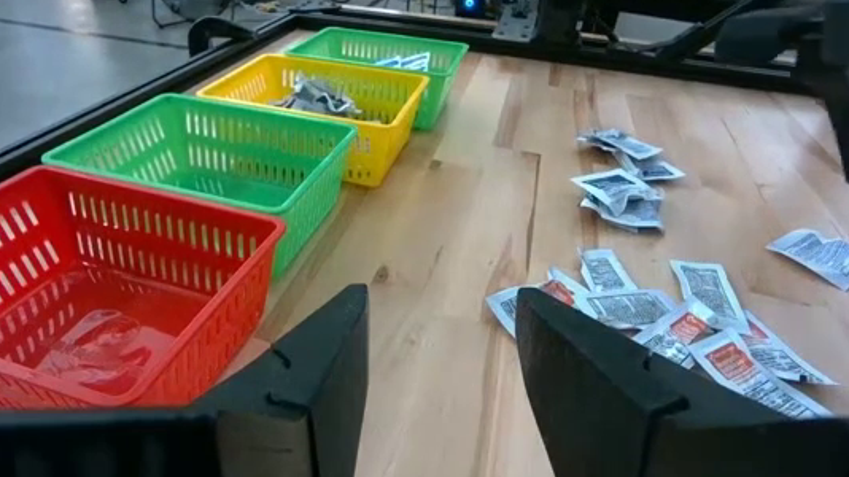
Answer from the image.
If the wrist camera were remounted upside down, on which side of the white packet seen at [838, 259] would the gripper show up in its photos, left or right?
1. left
2. right
Answer: 2
Which direction, left or right, do you sweep the white packet seen at [838, 259] to get it farther from the gripper, as the camera sees it?
1. left
2. right
Answer: 2
